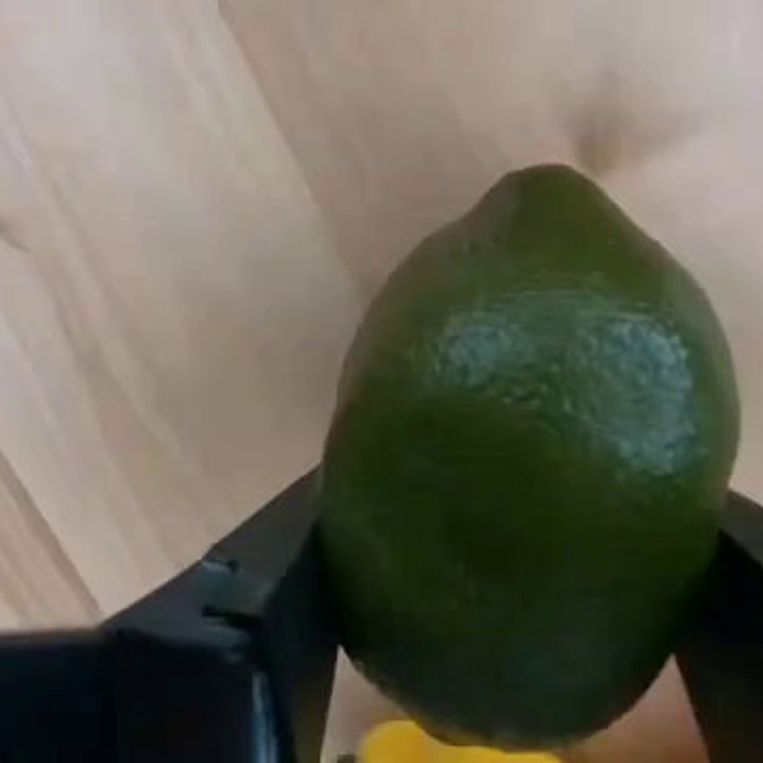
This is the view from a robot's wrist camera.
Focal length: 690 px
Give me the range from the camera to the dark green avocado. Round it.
~7 cm
